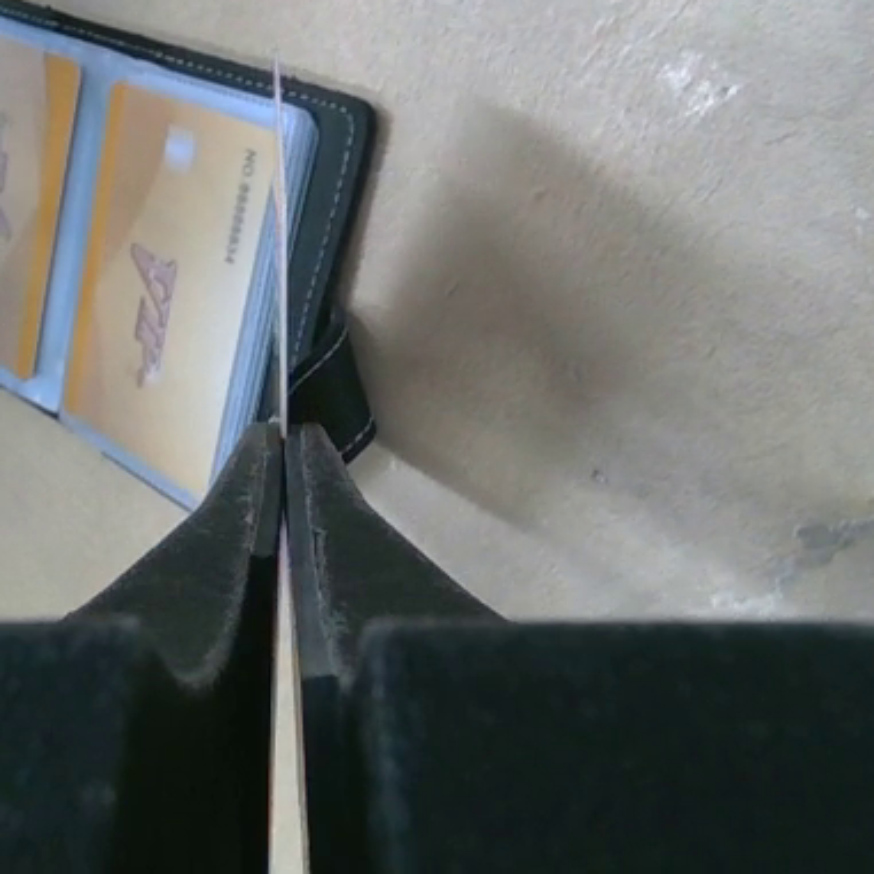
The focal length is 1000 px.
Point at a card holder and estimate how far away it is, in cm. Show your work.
Pixel: (170, 439)
Edges: (60, 419), (168, 46)
Size in pixels = √((168 - 60)² + (419 - 46)²) = 388 px
Physical size ≈ 9.9 cm
Depth = focal length · physical size / size in pixels = 1000 · 9.9 / 388 = 25.5 cm
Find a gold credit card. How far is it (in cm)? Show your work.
Pixel: (184, 161)
Edges: (129, 453), (198, 106)
Size in pixels = √((198 - 129)² + (453 - 106)²) = 354 px
Physical size ≈ 8.5 cm
Depth = focal length · physical size / size in pixels = 1000 · 8.5 / 354 = 24.0 cm
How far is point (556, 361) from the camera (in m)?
0.18
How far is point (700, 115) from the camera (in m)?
0.16
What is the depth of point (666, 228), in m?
0.17
